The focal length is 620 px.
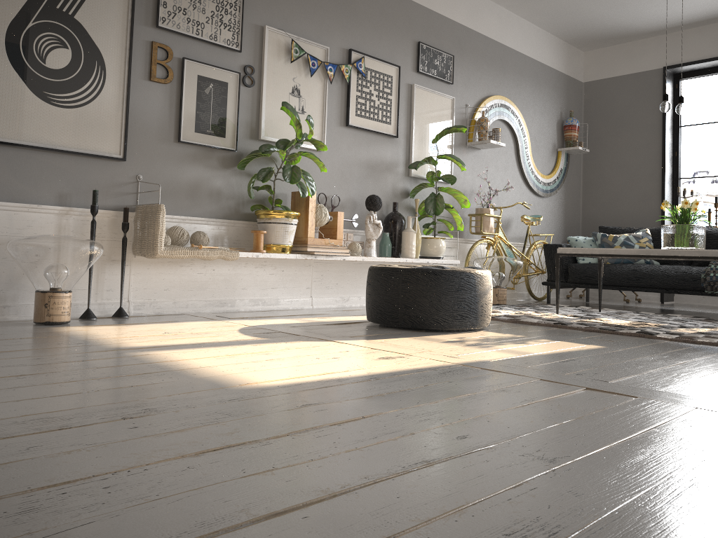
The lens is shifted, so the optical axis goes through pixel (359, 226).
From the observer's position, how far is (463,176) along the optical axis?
19.2 feet

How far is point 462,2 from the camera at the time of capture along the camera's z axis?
588cm

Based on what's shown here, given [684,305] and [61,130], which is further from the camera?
[684,305]

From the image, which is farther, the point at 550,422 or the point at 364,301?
the point at 364,301

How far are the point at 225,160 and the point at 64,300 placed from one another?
1.42m

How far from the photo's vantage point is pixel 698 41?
21.9 ft

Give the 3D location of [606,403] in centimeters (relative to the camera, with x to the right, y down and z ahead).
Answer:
(69, 50, 174)

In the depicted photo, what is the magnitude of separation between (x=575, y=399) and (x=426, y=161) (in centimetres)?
355

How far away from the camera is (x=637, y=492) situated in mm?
1057

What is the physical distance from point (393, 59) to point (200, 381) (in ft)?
12.9

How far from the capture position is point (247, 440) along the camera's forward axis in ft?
4.13

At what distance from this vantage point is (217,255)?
143 inches

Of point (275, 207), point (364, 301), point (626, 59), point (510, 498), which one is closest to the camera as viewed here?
point (510, 498)

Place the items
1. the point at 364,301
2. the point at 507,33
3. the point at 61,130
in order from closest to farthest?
the point at 61,130, the point at 364,301, the point at 507,33

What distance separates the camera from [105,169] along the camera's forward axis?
350 cm

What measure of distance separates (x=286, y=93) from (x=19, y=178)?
184 centimetres

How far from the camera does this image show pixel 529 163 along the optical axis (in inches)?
261

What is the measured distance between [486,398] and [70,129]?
2697mm

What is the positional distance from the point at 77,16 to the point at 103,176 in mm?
875

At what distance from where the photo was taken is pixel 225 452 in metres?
1.18

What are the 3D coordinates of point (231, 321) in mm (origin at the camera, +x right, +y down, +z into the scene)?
(-710, 528, 3459)

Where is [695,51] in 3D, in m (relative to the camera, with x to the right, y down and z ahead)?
(3.64, -1.89, 6.69)

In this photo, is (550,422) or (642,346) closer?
(550,422)
